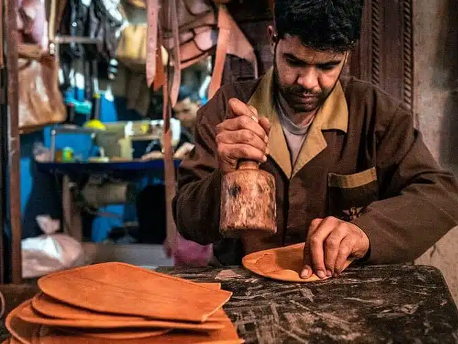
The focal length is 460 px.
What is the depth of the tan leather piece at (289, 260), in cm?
112.2
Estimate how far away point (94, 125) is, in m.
4.316
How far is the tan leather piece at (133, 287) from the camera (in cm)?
76.4
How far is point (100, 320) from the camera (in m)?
0.638
